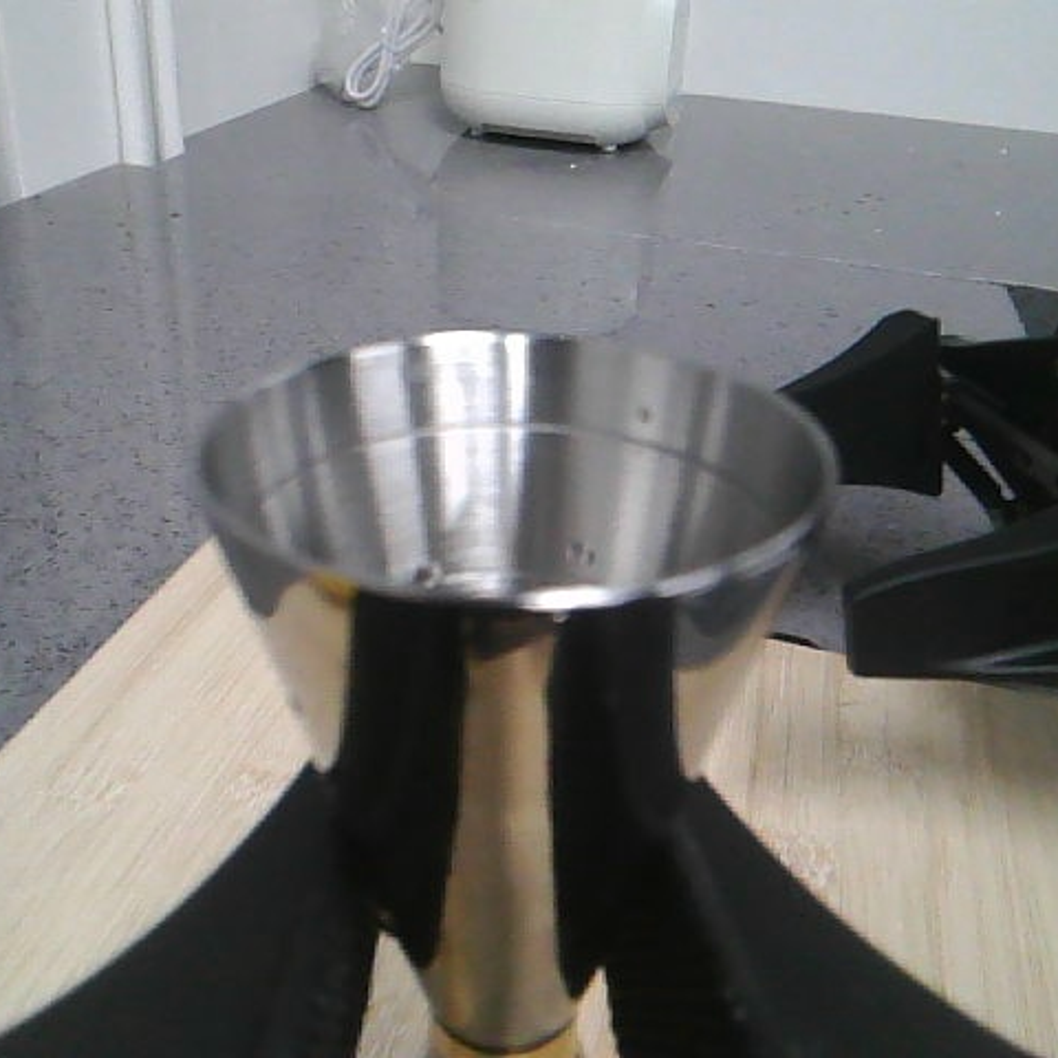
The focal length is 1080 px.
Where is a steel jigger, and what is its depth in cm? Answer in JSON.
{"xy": [516, 549], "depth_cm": 10.7}
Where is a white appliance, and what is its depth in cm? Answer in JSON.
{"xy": [585, 71], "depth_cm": 90.9}
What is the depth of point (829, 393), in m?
0.304
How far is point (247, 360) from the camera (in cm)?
52.0
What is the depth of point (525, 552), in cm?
10.7
